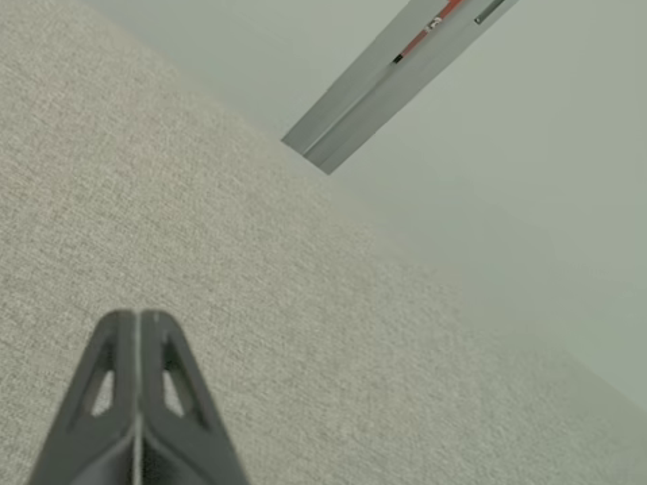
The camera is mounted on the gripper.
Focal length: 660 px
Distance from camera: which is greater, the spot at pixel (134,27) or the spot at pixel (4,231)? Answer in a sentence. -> The spot at pixel (134,27) is further away.
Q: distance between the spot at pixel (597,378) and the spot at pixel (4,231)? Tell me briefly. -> Roughly 51.1 cm.
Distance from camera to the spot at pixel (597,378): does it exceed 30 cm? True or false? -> true
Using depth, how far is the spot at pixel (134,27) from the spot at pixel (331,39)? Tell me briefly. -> About 20.7 cm.
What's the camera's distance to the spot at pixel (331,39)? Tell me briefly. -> Estimated at 73.9 cm.
